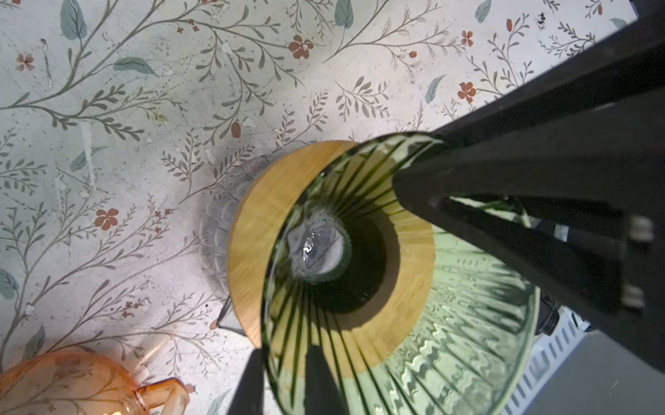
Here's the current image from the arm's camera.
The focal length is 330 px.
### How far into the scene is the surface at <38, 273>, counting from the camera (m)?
Depth: 0.187 m.

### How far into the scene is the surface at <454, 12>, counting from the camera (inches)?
Its depth is about 12.2 in.

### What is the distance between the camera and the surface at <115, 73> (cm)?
It's roughly 19.6 cm from the lens.

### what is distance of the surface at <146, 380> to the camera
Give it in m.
That's 0.219 m.

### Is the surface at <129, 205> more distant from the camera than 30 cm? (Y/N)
N

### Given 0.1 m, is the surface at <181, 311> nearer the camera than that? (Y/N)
N

